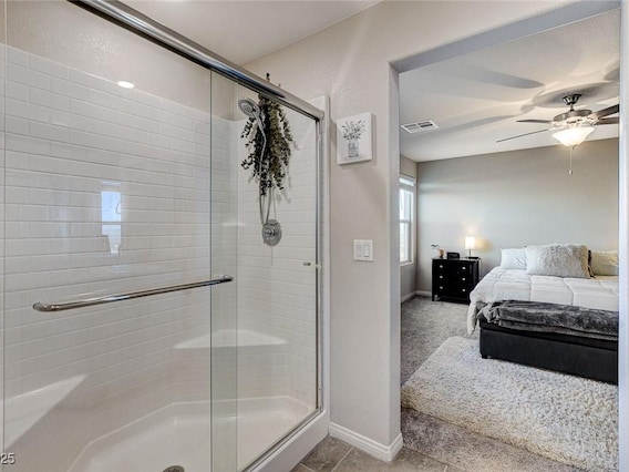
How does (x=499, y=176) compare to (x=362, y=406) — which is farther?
(x=499, y=176)

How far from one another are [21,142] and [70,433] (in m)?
1.36

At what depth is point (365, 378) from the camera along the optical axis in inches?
69.9

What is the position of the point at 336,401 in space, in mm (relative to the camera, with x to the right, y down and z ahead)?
(126, 977, 1888)

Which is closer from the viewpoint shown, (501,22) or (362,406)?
(501,22)

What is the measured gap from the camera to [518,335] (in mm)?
2854

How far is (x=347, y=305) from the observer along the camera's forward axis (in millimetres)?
1844

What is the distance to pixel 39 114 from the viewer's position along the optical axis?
1.46m

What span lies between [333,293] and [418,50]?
1.35m

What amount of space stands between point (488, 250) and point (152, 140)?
5.22 metres

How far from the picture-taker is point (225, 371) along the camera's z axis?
1745 mm

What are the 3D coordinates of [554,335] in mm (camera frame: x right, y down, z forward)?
(2001, 829, 2721)

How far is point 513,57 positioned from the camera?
2.35 metres

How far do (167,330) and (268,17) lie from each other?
1984 mm

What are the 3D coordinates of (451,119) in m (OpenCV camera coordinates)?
(1.54, -1.32, 3.65)

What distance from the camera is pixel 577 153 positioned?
15.5 ft

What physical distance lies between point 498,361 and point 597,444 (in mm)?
1108

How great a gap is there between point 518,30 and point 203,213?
1991mm

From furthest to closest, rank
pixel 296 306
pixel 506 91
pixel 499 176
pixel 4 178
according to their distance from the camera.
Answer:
pixel 499 176, pixel 506 91, pixel 296 306, pixel 4 178

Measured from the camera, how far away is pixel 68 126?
157 cm

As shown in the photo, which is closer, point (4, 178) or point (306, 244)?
point (4, 178)

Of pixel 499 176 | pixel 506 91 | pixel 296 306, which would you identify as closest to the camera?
pixel 296 306

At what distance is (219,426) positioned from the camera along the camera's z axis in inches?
61.8
